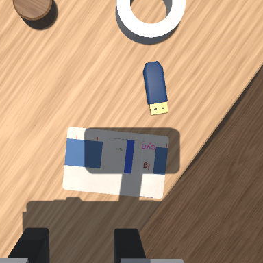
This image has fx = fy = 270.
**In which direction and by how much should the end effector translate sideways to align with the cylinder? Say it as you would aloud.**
four centimetres to the left

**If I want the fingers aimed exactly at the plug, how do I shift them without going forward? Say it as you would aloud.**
five centimetres to the right, then eight centimetres up

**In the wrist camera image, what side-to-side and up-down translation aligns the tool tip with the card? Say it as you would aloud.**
two centimetres to the right, then two centimetres up

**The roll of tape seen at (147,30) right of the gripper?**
yes

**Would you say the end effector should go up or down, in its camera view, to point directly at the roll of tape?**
up

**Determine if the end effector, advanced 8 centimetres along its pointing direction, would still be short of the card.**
yes

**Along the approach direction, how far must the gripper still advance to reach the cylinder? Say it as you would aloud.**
eight centimetres

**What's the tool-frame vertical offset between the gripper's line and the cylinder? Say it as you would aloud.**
fourteen centimetres up

